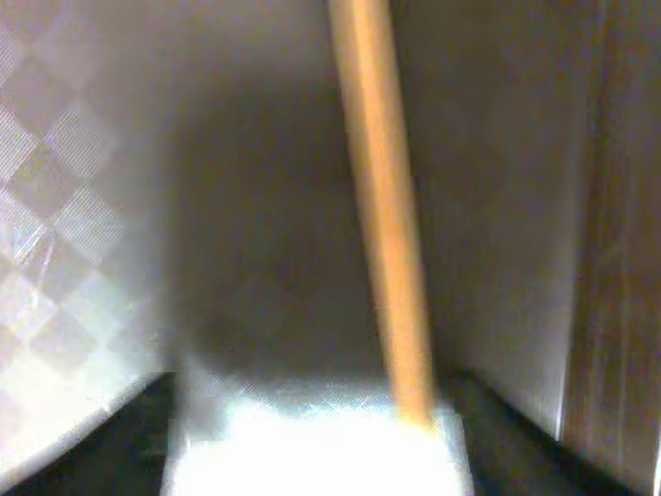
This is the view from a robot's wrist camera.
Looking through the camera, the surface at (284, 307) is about 10.1 cm away.
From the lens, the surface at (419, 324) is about 10.1 cm away.
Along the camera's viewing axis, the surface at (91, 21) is 9.0 cm out.
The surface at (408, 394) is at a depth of 10.3 cm.
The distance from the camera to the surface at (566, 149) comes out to 9.5 cm.
